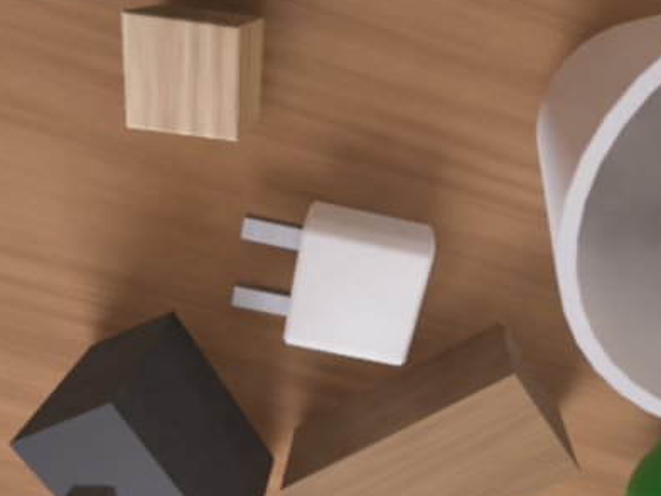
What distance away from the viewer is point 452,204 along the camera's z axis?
0.185 metres

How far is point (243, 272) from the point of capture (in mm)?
201

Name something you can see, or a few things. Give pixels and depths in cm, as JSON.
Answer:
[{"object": "plug", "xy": [346, 280], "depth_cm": 17.7}, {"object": "block", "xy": [429, 451], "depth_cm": 18.6}]

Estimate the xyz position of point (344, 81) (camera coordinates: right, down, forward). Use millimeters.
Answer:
(4, -45, 174)

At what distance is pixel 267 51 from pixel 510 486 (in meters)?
0.144

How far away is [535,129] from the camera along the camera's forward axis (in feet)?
0.567

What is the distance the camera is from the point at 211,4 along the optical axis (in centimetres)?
17.0

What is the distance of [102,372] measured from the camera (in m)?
0.190

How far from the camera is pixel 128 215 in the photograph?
0.649 feet

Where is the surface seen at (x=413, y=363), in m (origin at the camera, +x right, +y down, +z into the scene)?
(0.028, 0.038, 0.208)

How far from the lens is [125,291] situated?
0.209m

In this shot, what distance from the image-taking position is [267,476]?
221mm

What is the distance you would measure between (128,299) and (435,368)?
9.9cm
